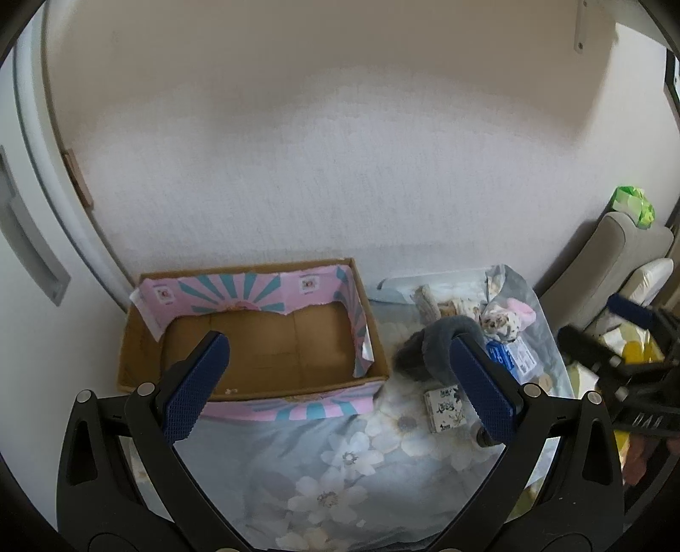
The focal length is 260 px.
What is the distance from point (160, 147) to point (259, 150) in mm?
107

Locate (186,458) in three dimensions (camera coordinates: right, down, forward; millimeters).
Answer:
(-200, 248, 231)

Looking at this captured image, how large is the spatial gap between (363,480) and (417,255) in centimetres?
31.0

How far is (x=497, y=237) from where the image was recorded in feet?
1.150

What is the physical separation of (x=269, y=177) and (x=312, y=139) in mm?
58

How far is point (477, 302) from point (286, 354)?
13.54 inches

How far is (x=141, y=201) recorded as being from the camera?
230mm

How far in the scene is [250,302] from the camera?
34.6cm

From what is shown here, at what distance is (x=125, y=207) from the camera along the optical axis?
22.8cm

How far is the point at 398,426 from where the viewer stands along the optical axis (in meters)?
0.293

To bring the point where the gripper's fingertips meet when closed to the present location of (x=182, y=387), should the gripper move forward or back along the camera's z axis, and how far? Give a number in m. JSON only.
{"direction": "back", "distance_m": 0.066}

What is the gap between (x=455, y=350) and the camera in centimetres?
9.9

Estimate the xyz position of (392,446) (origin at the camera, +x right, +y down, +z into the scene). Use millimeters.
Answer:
(67, 226, 275)

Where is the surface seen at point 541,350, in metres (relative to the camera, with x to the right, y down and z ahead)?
(0.342, 0.138, 0.332)

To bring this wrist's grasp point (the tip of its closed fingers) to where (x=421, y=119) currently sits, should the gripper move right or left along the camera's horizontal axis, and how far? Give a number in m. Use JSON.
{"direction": "right", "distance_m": 0.081}

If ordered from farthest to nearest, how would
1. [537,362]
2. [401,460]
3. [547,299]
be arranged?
[547,299] → [537,362] → [401,460]

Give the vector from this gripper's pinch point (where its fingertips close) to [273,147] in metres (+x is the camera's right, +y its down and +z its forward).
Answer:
(-0.062, -0.150, 0.095)

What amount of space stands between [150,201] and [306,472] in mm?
366

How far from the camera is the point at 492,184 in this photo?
28.2 cm

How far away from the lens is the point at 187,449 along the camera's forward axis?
0.240 meters

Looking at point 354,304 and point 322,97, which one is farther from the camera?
point 354,304

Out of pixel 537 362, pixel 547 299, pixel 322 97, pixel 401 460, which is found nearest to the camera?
pixel 322 97

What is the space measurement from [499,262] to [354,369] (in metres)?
0.300

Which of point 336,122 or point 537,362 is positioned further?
point 537,362

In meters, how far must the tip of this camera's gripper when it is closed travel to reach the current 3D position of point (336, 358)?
0.239

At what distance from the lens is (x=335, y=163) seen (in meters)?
0.248

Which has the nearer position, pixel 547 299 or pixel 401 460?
pixel 401 460
